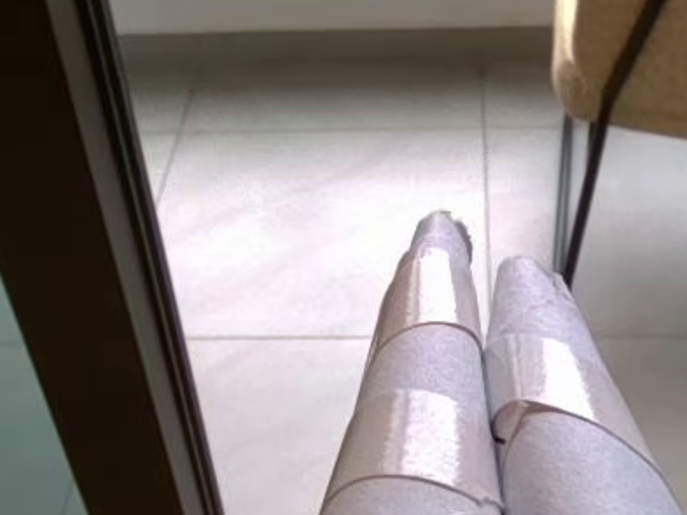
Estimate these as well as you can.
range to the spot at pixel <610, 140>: 193 cm.
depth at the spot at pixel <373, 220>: 185 cm.
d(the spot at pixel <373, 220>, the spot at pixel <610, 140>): 43 cm.
